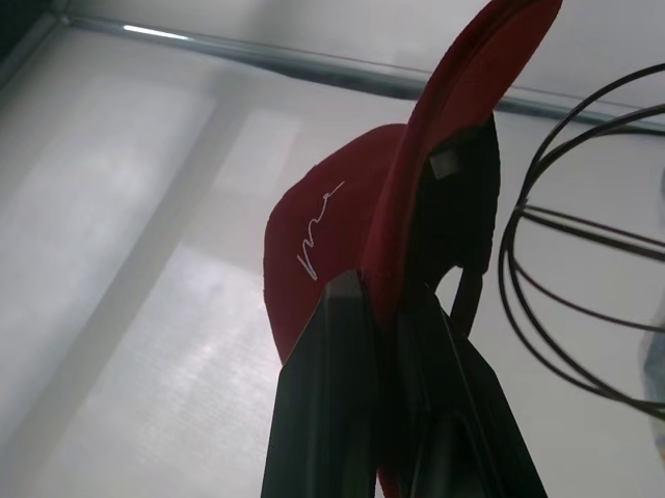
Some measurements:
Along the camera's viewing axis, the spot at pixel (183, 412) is 54.6 cm out.
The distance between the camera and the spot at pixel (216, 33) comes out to 84.9 cm.
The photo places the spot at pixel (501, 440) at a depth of 6.0 cm.
